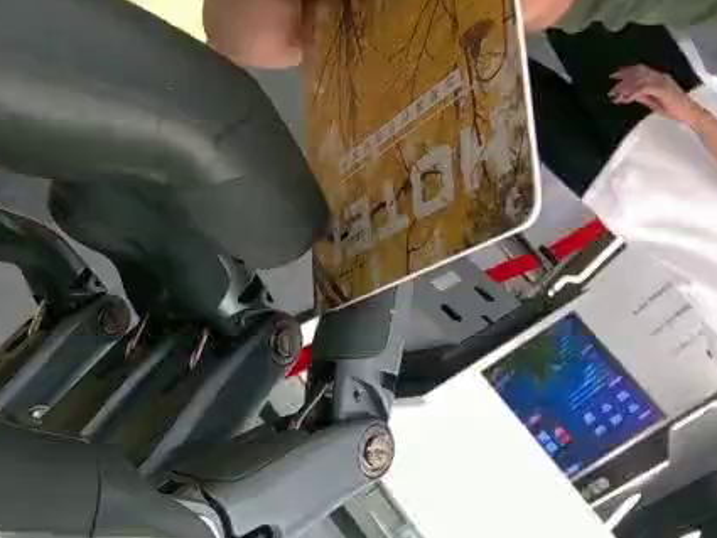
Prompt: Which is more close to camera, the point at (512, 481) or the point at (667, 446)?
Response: The point at (512, 481)

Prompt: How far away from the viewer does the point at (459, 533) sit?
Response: 3.36m

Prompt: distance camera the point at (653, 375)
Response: 8.57m

